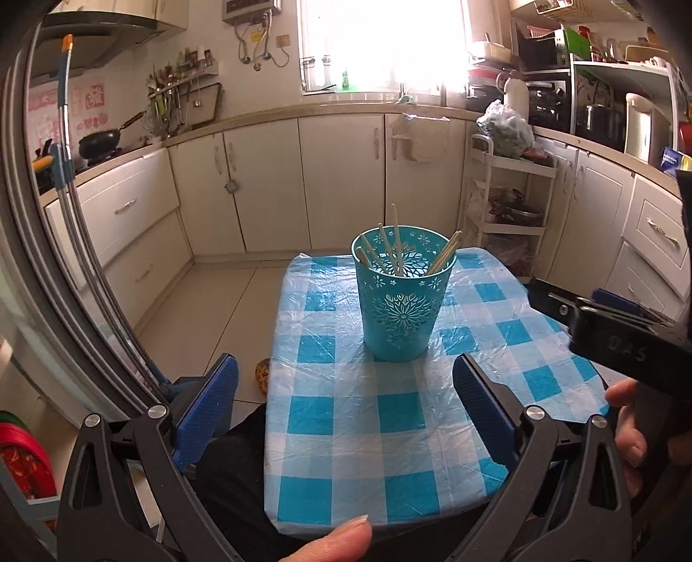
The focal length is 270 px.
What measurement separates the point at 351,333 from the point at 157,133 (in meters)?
1.869

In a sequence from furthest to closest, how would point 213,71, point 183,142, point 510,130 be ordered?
point 213,71 → point 183,142 → point 510,130

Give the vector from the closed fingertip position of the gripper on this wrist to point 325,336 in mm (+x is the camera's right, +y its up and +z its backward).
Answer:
(-28, -52, -282)

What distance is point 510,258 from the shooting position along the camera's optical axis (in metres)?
1.072

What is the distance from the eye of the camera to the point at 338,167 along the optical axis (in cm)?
110.8

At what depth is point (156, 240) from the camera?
107.1 cm

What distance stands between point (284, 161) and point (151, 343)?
40.62 inches

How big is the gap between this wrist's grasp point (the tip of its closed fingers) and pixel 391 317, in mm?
187

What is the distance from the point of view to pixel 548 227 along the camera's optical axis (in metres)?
0.914

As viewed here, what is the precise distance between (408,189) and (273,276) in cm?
78.1

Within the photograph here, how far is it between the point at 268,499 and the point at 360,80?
1857 millimetres

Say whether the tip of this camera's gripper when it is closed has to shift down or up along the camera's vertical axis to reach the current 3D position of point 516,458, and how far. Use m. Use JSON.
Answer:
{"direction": "down", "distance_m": 0.020}

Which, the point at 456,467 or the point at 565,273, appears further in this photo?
the point at 565,273

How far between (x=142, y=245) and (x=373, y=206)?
43.66 inches

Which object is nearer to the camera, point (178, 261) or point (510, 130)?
point (510, 130)

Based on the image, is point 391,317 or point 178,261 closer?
point 391,317

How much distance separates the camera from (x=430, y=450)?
248 millimetres

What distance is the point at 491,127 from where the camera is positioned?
30.35 inches

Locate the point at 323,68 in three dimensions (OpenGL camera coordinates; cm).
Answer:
(-12.7, 133.8, -127.3)

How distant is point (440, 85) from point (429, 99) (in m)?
0.166

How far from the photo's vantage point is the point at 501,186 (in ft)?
3.385

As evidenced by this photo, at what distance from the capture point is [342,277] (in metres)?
0.538

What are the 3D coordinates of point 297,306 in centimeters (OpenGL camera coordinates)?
(-8.3, -4.5, -47.1)

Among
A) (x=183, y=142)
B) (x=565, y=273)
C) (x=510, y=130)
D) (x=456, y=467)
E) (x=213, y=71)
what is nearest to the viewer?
(x=456, y=467)

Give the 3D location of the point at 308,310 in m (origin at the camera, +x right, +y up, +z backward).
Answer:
(-0.063, -0.051, -0.461)

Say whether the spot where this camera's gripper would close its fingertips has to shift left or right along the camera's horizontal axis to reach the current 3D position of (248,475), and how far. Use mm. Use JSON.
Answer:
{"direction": "left", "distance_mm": 111}

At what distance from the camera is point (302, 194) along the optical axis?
1192 mm
